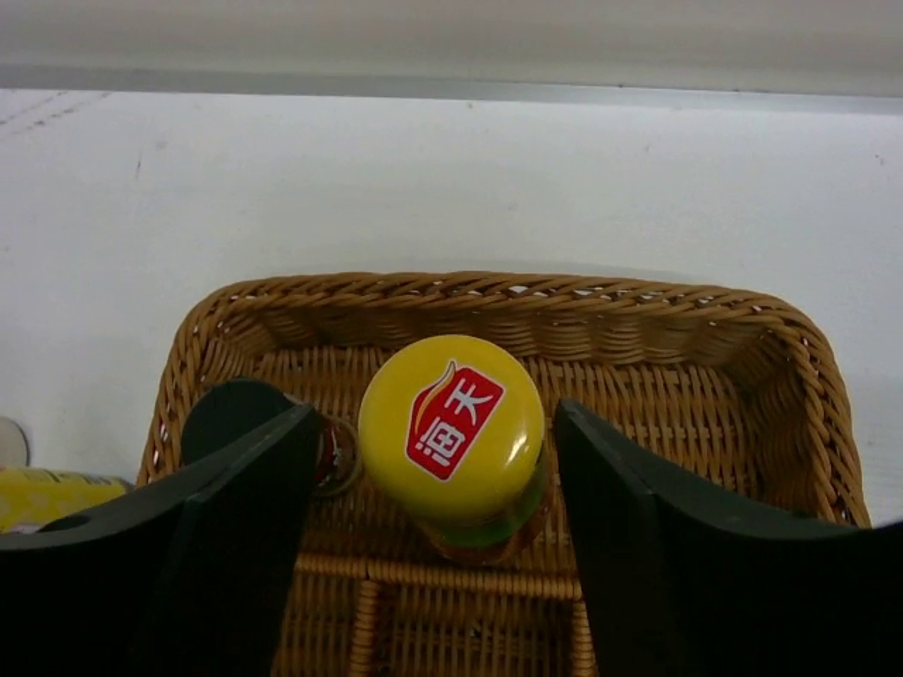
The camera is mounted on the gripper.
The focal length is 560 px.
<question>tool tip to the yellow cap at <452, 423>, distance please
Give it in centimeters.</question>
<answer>About 5.6 centimeters</answer>
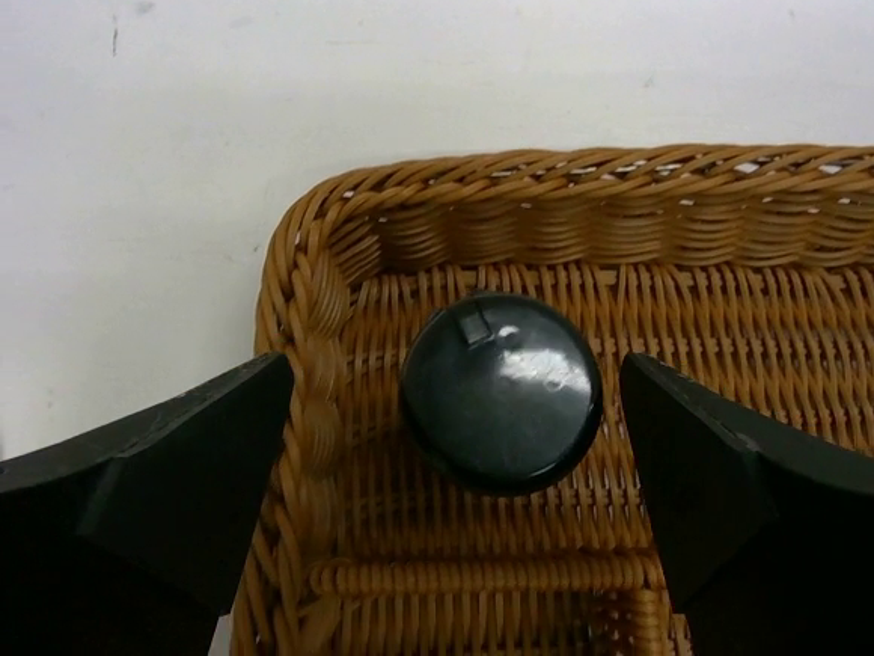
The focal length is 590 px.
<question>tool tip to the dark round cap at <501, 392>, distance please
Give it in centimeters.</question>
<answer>About 3.5 centimeters</answer>
